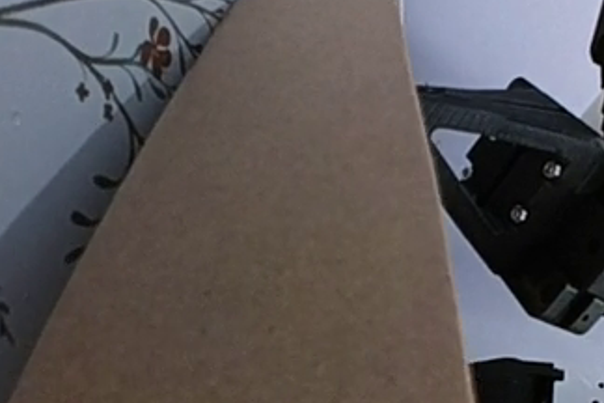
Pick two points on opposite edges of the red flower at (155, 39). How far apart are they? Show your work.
True size ≈ 1.5 cm
Opposite edges: (155, 17), (155, 77)
Size in pixels = 77 − 17 = 60 px
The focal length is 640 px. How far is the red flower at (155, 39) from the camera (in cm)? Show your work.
Depth = focal length × true size ÷ size in pixels = 640 × 1.5 ÷ 60 = 16.0 cm
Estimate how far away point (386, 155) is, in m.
0.10
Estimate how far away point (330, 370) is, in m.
0.07
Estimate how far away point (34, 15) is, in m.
0.11
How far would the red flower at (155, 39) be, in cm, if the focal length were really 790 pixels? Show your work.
Depth = focal length × true size ÷ size in pixels = 790 × 1.5 ÷ 60 = 19.8 cm
